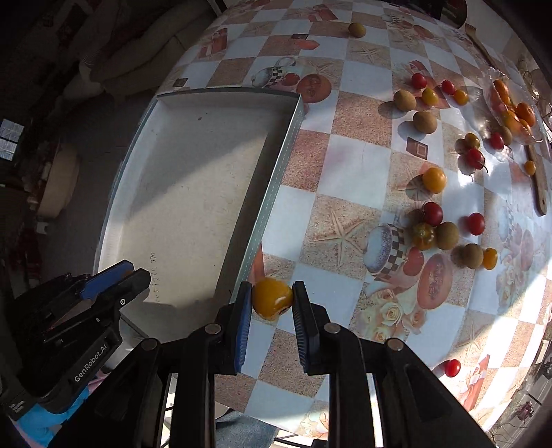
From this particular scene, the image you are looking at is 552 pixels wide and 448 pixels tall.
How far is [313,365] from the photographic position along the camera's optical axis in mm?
64

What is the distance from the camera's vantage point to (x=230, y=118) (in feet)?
0.722

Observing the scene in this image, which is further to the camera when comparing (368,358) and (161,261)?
(161,261)

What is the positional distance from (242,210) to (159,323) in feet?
0.560

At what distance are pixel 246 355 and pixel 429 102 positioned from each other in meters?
0.345

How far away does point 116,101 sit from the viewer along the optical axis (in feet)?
4.092

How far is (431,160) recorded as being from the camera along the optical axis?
0.527ft

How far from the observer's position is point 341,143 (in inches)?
7.38

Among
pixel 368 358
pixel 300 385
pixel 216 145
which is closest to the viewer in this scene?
pixel 368 358

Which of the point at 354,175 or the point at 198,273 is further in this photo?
the point at 198,273

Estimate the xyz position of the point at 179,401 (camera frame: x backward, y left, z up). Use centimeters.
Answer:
(-3.9, 2.4, -4.4)

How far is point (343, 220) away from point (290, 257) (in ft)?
0.191

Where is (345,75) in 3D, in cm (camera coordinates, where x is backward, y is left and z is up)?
(-19.2, -9.1, 19.5)

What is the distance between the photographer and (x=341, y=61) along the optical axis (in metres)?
0.195

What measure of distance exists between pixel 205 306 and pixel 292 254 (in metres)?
0.105

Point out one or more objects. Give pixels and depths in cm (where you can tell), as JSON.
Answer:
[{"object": "yellow tomato", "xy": [272, 299], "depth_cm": 10.8}, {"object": "clear dish", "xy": [510, 110]}, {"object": "checkered tablecloth", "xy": [345, 165], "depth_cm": 18.5}, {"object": "wooden utensil", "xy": [538, 182]}]

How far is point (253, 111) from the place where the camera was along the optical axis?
213mm

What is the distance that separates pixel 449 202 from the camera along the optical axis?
15.3 cm
